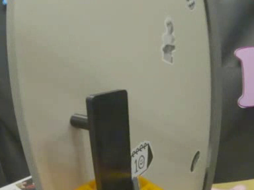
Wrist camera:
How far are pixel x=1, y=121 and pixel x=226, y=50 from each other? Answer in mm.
1200 mm.

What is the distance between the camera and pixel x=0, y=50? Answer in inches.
39.1 in.

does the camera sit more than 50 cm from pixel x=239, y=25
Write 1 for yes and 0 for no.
1

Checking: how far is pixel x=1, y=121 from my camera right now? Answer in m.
1.030 m.

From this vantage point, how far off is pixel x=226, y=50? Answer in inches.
34.4 in.

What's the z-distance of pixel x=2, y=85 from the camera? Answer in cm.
100.6 cm.

